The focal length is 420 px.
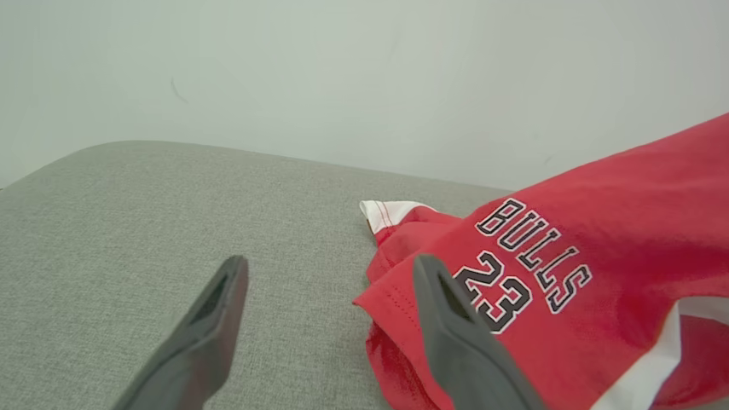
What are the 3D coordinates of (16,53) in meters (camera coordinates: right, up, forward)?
(-0.502, 0.222, 0.551)

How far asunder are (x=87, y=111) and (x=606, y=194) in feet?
2.186

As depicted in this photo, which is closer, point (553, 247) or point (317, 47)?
point (553, 247)

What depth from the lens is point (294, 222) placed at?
12.43 inches

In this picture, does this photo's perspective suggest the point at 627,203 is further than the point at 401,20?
No

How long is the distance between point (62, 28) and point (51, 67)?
61 millimetres

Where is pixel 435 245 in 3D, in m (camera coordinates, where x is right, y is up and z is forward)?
(0.034, -0.020, 0.210)

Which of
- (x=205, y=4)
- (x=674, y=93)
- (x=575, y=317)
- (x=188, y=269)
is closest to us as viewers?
(x=575, y=317)

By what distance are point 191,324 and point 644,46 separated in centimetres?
66.7

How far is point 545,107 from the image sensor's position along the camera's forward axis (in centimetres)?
60.2

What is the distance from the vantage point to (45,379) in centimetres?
17.5

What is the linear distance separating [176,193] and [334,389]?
0.222m

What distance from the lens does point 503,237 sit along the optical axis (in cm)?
20.4

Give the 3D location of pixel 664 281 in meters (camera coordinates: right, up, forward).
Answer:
(0.129, -0.033, 0.188)

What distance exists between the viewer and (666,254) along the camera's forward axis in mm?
187

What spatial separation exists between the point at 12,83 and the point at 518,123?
74.1 cm

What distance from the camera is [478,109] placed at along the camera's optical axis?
0.600 m

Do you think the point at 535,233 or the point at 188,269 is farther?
the point at 188,269

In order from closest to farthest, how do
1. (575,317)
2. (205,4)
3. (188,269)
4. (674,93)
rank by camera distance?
(575,317), (188,269), (205,4), (674,93)

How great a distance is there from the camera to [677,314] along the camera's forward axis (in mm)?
183

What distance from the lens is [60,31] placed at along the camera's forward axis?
543 mm

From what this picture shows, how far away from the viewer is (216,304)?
0.278ft

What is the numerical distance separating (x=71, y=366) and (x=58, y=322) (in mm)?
34
